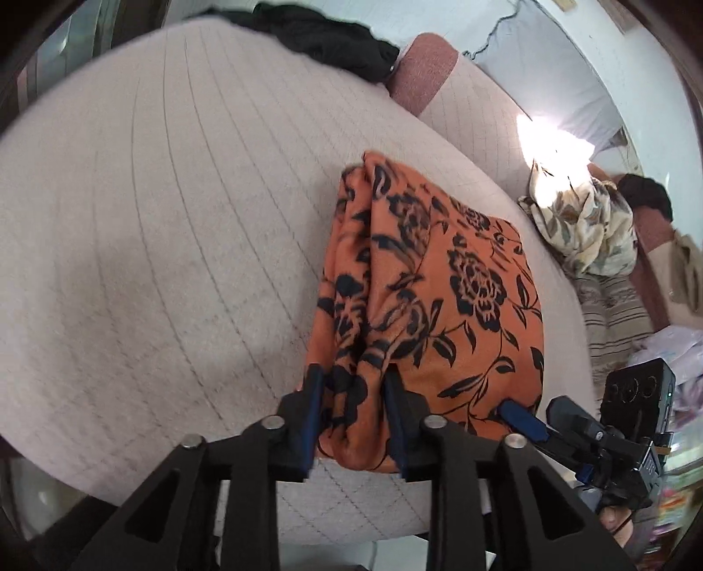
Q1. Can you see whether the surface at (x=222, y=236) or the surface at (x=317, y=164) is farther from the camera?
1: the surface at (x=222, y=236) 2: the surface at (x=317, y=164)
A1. 2

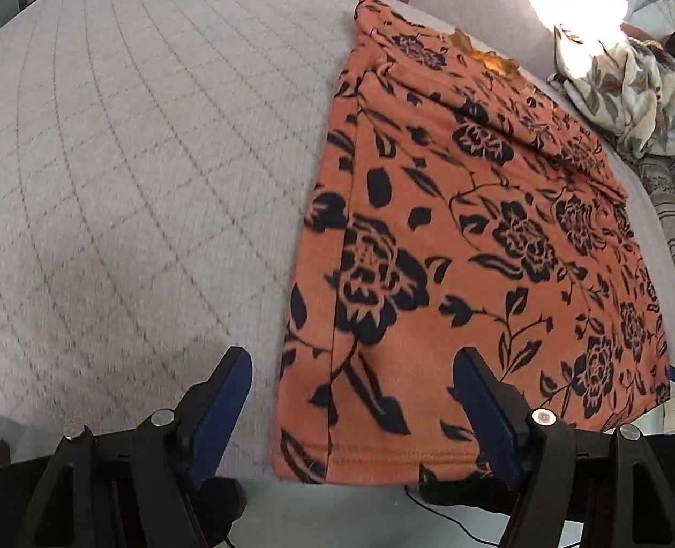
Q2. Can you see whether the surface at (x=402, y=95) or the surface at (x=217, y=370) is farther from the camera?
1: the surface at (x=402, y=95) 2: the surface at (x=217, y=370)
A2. 1

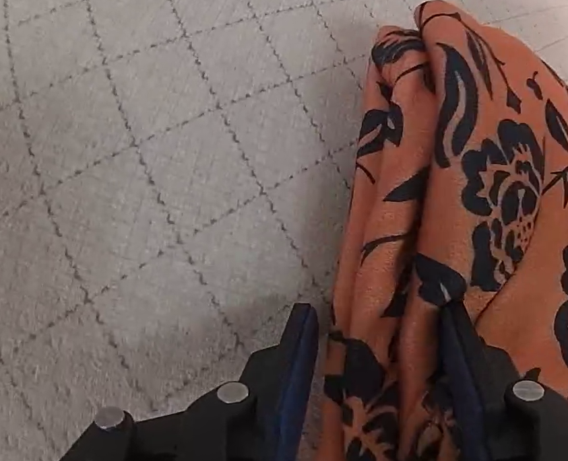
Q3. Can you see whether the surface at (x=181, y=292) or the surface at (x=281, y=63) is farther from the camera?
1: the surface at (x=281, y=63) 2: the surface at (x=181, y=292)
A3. 1

